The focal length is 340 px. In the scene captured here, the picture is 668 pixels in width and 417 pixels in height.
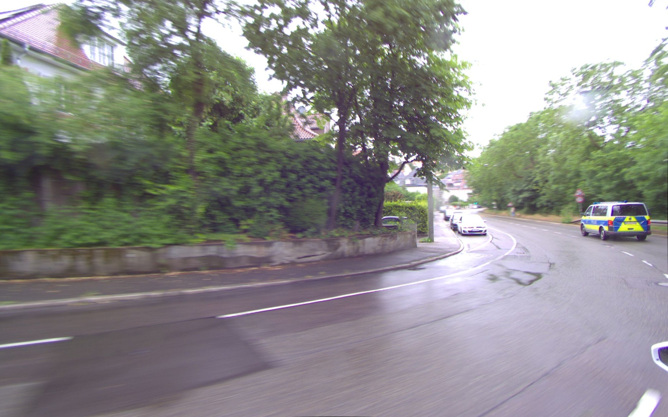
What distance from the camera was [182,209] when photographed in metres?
8.39

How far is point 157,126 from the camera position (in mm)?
9271

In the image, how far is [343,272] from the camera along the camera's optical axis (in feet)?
30.2

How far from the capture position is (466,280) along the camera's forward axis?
8335 millimetres

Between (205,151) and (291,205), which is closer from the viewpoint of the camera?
(205,151)

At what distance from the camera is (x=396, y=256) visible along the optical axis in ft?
40.4

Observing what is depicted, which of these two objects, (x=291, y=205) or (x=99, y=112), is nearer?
(x=99, y=112)

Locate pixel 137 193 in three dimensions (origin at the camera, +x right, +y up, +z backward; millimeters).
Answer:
(-4955, 417, -8528)

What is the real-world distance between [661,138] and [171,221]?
2772 cm

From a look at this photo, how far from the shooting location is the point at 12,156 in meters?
7.26

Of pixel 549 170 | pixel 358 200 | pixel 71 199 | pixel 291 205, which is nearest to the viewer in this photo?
pixel 71 199

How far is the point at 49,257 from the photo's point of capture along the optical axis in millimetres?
6977

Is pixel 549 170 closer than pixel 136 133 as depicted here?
No

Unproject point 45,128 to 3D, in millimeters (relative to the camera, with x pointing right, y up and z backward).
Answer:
(-5977, 1639, -7029)

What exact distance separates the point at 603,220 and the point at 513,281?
1410cm

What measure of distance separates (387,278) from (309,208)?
502 centimetres

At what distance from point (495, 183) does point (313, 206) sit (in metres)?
69.1

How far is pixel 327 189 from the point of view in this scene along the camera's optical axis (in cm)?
1154

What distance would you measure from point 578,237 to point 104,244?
21.3 metres

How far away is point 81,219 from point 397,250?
1047 centimetres

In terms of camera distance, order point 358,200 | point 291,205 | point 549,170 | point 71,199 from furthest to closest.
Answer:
point 549,170
point 358,200
point 291,205
point 71,199

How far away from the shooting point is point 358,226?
13.2m

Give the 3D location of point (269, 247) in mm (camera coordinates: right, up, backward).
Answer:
(-1884, -988, -9600)
